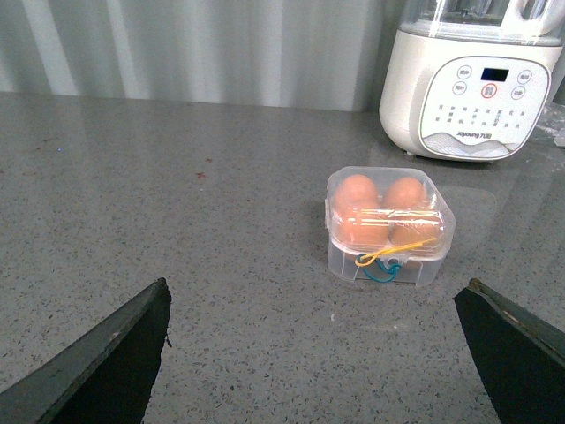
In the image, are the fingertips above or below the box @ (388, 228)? below
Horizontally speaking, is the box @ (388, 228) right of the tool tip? yes
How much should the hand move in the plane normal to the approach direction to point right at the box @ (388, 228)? right by 3.0 in, down by 3.0 in
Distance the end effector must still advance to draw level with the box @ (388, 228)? 6.2 in
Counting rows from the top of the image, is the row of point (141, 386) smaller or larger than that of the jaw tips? larger
